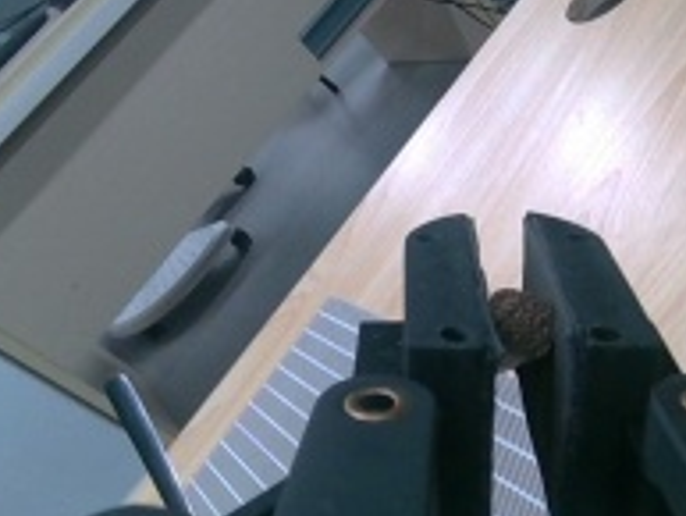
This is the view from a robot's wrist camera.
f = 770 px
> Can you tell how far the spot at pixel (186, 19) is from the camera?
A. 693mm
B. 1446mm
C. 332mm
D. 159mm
B
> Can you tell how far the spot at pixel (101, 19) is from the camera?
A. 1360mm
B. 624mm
A
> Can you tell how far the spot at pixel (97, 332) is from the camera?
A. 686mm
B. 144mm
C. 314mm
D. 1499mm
D
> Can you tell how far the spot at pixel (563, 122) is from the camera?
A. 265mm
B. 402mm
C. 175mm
B
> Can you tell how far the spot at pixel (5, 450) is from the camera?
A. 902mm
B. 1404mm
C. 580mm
B
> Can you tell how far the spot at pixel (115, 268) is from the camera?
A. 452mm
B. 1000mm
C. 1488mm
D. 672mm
C
